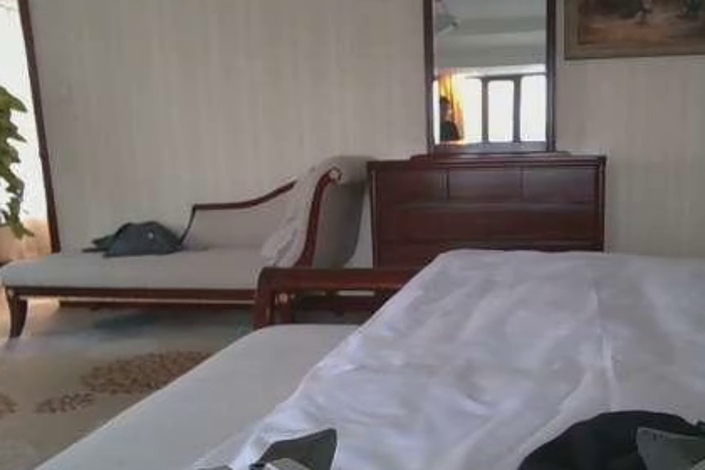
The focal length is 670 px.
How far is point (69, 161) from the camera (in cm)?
390.2
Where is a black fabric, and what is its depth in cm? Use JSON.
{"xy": [145, 239], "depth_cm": 358.1}
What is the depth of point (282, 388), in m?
1.31
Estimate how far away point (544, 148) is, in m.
3.49
